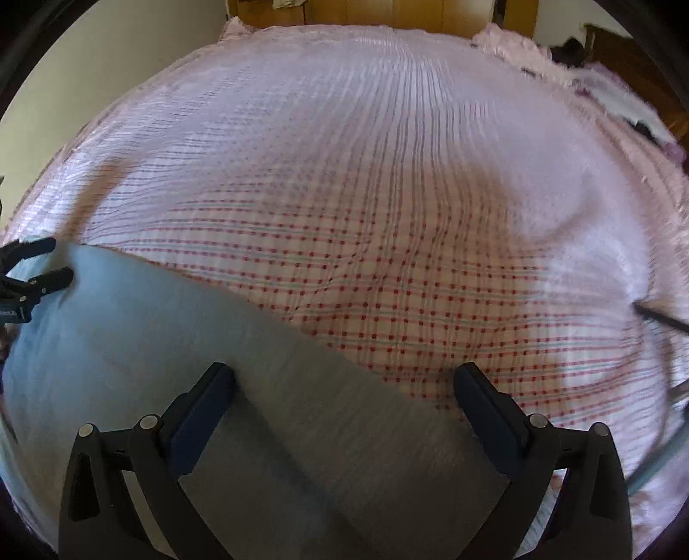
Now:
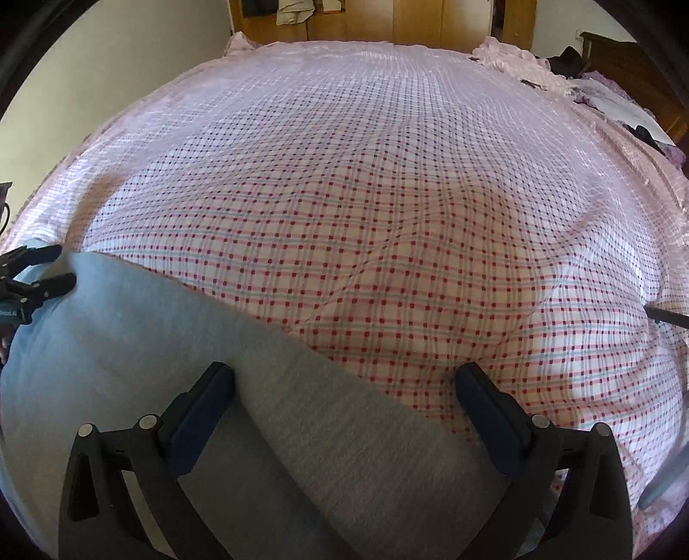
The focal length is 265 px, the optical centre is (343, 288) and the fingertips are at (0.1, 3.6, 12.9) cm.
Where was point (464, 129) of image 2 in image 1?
[461, 120]
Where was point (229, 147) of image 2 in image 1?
[232, 143]
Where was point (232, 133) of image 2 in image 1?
[233, 129]
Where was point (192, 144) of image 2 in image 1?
[194, 139]
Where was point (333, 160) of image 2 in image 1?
[334, 154]
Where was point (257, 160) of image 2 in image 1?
[260, 155]
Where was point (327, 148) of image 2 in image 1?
[328, 143]
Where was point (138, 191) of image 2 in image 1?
[142, 186]
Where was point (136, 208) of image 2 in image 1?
[141, 203]
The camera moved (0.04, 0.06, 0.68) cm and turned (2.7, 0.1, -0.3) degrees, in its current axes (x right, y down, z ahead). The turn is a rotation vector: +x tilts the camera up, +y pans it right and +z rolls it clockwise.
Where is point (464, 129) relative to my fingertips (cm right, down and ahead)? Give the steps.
Match in image 1: (461, 120)
Lens distortion: too large to triangulate
Depth by eye ≈ 17.5 cm
Right of the camera ≈ 10.1 cm
Down from the camera ≈ -13.3 cm
Offset = (right, down, depth) − fingertips = (10.1, -13.3, 17.5) − (0.1, 3.6, 12.9) = (10.0, -16.9, 4.6) cm
Between the fingers? no
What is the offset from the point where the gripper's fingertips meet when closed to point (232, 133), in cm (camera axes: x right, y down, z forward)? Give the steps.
Match in image 1: (233, 129)
Lens distortion: too large to triangulate
Depth by eye ≈ 18.8 cm
Right of the camera ≈ -9.8 cm
Down from the camera ≈ -13.5 cm
Offset = (right, down, depth) − fingertips = (-9.8, -13.5, 18.8) − (0.1, 3.6, 12.9) = (-9.9, -17.1, 5.9) cm
Between the fingers? no
